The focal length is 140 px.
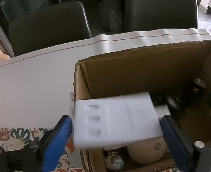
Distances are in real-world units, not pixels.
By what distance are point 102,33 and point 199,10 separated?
204.7cm

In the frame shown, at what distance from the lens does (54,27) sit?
46.1 centimetres

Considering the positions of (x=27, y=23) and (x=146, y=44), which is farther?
(x=27, y=23)

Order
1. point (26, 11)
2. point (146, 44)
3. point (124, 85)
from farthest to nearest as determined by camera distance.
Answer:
point (26, 11) > point (146, 44) > point (124, 85)

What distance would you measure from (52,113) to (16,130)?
0.395 ft

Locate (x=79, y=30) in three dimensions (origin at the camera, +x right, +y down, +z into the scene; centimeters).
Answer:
(-9.8, -20.3, 47.0)

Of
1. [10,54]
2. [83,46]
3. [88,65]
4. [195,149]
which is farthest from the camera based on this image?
[10,54]

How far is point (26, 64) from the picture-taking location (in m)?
0.433

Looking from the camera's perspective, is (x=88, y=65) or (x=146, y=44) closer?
(x=88, y=65)

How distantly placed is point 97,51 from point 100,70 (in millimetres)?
229

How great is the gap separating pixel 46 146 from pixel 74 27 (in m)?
0.470

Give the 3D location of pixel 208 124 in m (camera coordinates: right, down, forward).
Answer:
(0.217, 0.085, 0.224)

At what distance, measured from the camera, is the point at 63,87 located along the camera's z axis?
353 millimetres

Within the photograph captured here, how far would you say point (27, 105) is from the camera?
0.336 meters

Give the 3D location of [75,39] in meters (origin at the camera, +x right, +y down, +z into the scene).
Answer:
(-0.117, -0.174, 0.488)

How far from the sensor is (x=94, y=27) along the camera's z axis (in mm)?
1720

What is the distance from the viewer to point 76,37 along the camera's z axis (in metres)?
0.485

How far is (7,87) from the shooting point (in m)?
0.386

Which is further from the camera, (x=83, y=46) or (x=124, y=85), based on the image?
(x=83, y=46)

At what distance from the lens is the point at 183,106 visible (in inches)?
9.99

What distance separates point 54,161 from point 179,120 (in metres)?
0.258

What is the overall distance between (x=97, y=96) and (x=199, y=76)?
0.213 metres

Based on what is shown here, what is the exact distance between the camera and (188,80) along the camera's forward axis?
10.06 inches
